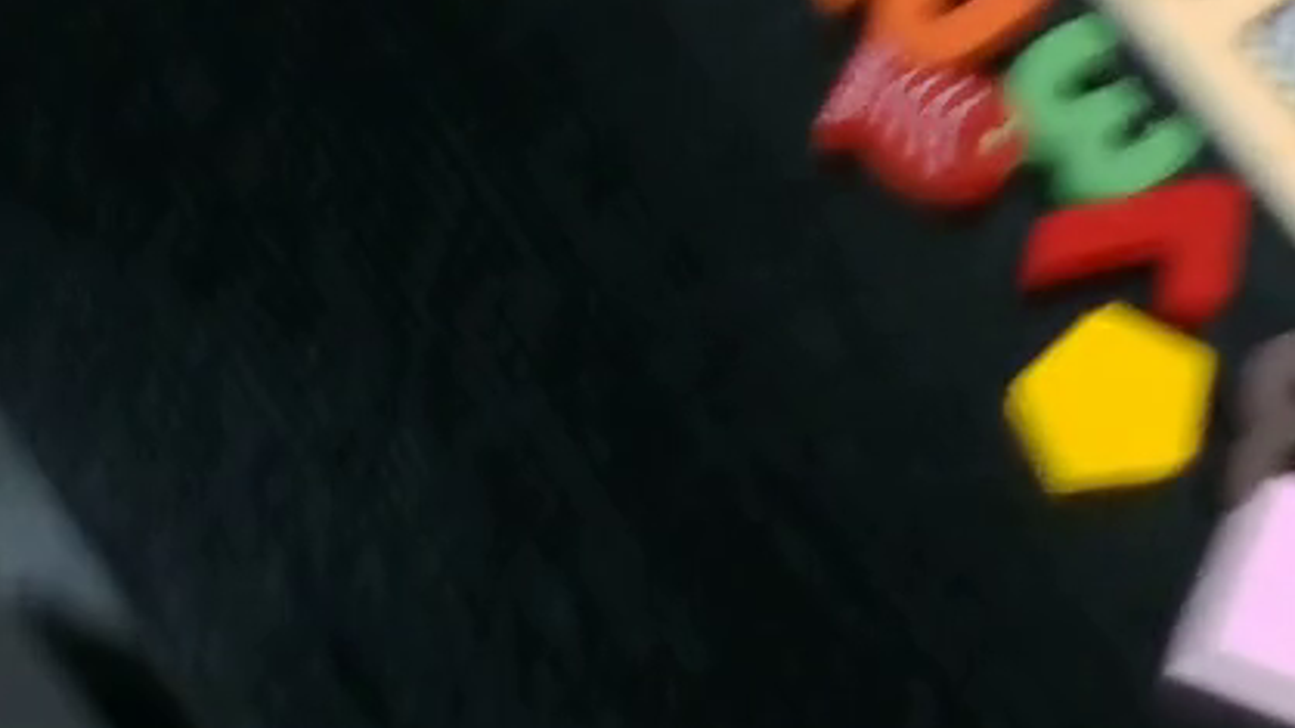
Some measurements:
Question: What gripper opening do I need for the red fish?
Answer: approx. 2.7 cm

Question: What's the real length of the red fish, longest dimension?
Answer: approx. 4.1 cm

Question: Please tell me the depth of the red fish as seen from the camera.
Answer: approx. 38.8 cm

